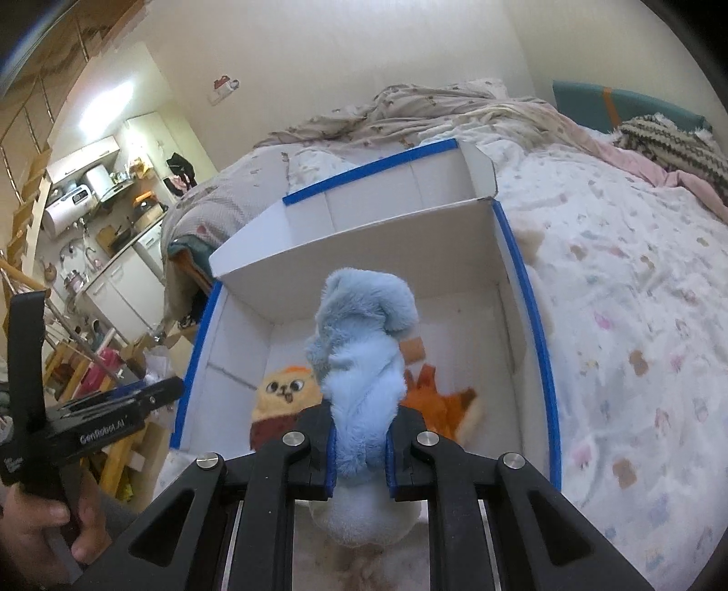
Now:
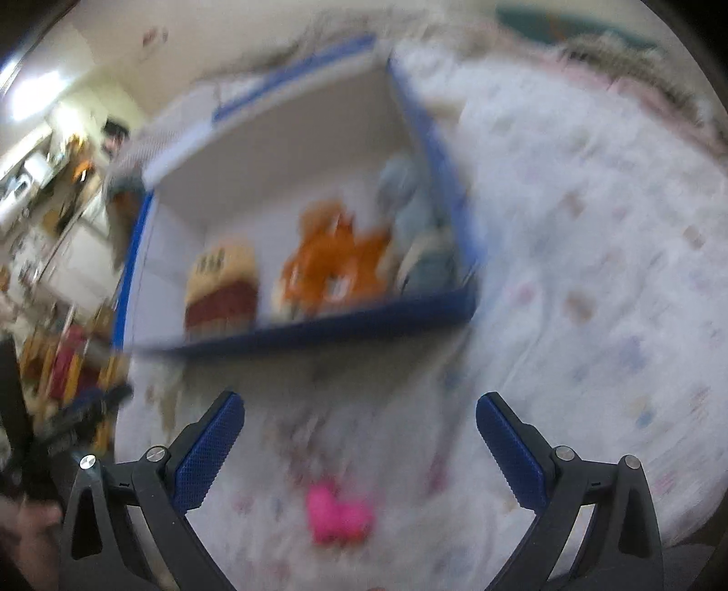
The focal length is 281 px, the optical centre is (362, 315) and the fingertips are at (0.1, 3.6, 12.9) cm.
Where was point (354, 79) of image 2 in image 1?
[454, 213]
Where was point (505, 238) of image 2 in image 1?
[576, 399]
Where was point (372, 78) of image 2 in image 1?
[474, 217]
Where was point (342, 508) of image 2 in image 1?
out of view
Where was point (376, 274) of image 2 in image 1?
[456, 432]
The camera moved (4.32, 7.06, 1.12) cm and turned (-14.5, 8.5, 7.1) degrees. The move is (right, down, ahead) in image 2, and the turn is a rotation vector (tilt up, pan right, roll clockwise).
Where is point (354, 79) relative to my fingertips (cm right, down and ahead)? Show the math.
In image 1: (454, 213)
Lens distortion: too large to triangulate
Estimated depth ~ 19.1 cm
Right of the camera ~ -0.7 cm
Down from the camera ~ -21.9 cm
Offset = (right, down, depth) - fingertips = (-0.7, -21.9, 19.1) - (0.1, 3.6, 12.9) = (-0.8, -25.5, 6.2) cm
Between the fingers? no
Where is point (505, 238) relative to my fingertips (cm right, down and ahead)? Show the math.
In image 1: (576, 399)
Lens distortion: too large to triangulate
Estimated depth ~ 22.7 cm
Right of the camera ~ 13.2 cm
Down from the camera ~ -7.1 cm
Offset = (right, down, depth) - fingertips = (13.2, -7.1, 22.7) - (0.1, 3.6, 12.9) = (13.1, -10.7, 9.8) cm
Between the fingers? no
